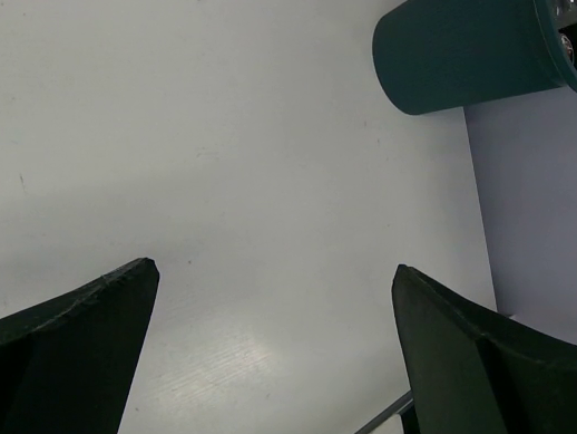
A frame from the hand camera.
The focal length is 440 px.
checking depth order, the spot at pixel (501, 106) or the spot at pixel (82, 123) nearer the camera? spot at pixel (82, 123)
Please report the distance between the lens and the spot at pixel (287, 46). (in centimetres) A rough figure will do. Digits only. 54
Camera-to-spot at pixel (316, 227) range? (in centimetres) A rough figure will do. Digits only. 55
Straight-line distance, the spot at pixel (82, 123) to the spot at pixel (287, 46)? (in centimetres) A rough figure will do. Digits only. 27
